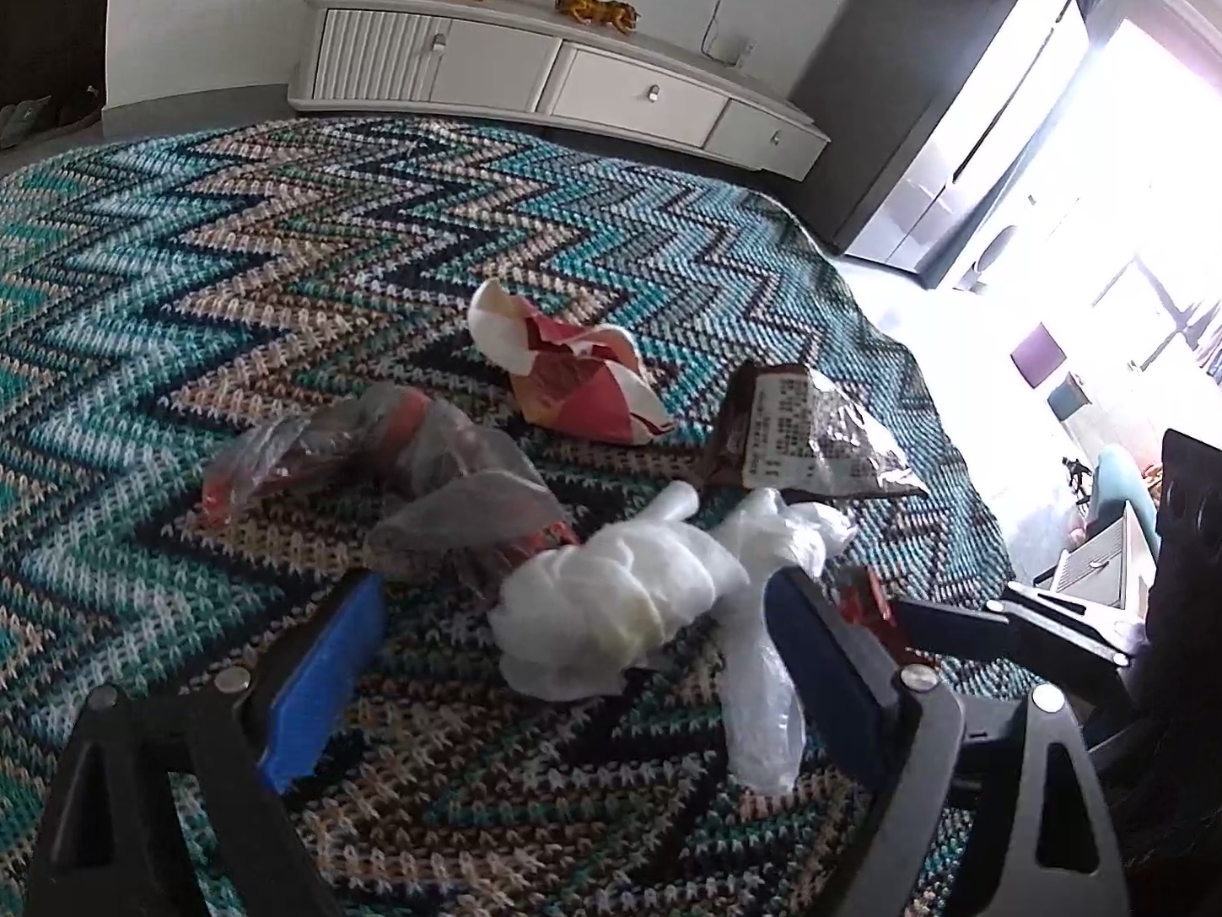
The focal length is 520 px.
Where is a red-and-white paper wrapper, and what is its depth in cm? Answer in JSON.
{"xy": [576, 380], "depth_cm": 14.4}
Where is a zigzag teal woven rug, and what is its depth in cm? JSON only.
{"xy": [394, 213], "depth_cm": 19.8}
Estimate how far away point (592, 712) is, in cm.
11.6
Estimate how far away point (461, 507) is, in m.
0.104
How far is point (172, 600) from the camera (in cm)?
9.2
